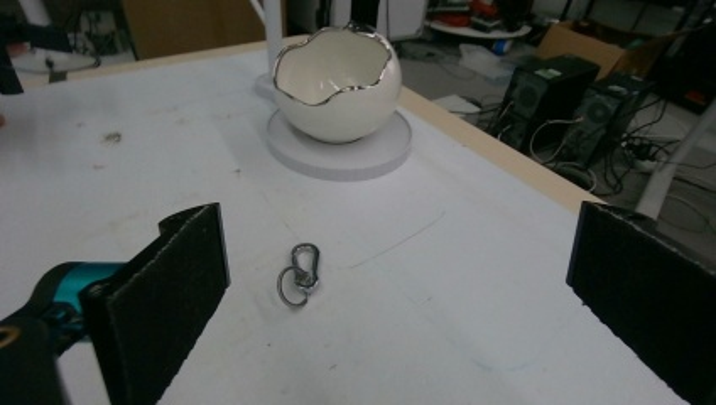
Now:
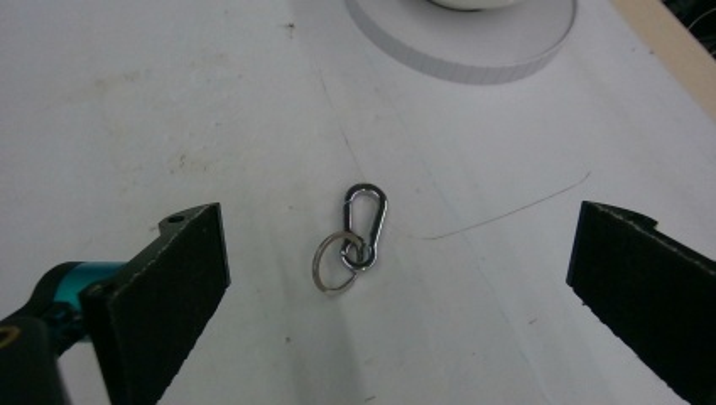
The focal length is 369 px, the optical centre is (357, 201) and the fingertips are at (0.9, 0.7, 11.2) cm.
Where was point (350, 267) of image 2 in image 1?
[303, 288]
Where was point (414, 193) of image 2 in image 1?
[336, 244]
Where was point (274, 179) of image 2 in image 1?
[242, 254]
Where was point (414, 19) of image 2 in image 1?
[316, 152]
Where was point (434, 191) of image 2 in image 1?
[349, 240]
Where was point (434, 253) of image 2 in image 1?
[357, 274]
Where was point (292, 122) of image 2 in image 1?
[248, 221]
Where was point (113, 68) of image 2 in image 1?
[121, 213]
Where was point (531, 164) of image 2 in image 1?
[407, 215]
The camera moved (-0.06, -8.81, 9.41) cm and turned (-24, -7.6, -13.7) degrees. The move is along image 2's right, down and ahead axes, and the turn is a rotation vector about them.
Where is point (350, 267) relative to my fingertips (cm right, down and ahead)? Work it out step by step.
Match in image 1: (303, 288)
Lens distortion: small
Corrected for the turn = (303, 288) rotated by (24, 7.6, 13.7) degrees = (352, 123)
Shift in y = 123 - 267 = -144 px
Pixels from centre = 123 - 201 = -78 px
Depth = (focal length * move down - pixels from centre * move ahead) / shift = (369 * (-8.81) - (-78) * 9.41) / (-144) = (-3250.89 - (-733.98)) / (-144) = -2516.91 / (-144) = 17.5 cm
Right of the camera = (x - centre x) * depth / focal length = (350 - 357) * 17.5 / 369 = -0.3 cm
Down from the camera = (y - centre y) * depth / focal length = (267 - 201) * 17.5 / 369 = 3.1 cm
From the fingertips = (right, down, depth) - fingertips = (-0.3, 3.1, 17.5) - (0.9, 0.7, 11.2) = (-1.2, 2.4, 6.3) cm
Between the fingers? no
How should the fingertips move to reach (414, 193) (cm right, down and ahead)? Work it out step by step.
Match in image 1: (336, 244)
Lens distortion: small
Corrected for the turn = (336, 244) rotated by (24, 7.6, 13.7) degrees = (395, 86)
Shift in y = 86 - 193 = -107 px
Pixels from centre = 86 - 201 = -115 px
Depth = (focal length * move down - pixels from centre * move ahead) / shift = (369 * (-8.81) - (-115) * 9.41) / (-107) = (-3250.89 - (-1082.15)) / (-107) = -2168.74 / (-107) = 20.3 cm
Right of the camera = (x - centre x) * depth / focal length = (414 - 357) * 20.3 / 369 = 3.1 cm
Down from the camera = (y - centre y) * depth / focal length = (193 - 201) * 20.3 / 369 = -0.4 cm
From the fingertips = (right, down, depth) - fingertips = (3.1, -0.4, 20.3) - (0.9, 0.7, 11.2) = (2.2, -1.1, 9.1) cm
Between the fingers? no
